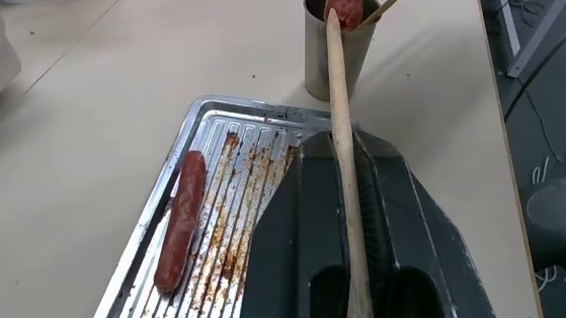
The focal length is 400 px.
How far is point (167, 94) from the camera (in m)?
0.34
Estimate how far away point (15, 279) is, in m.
0.23
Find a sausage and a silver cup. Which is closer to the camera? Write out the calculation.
Sausage: pixel (185, 210), depth ~ 25.2 cm
Silver cup: pixel (314, 36), depth ~ 30.7 cm
Depths: 25.2 < 30.7
Closer: sausage
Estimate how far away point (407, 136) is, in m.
0.33
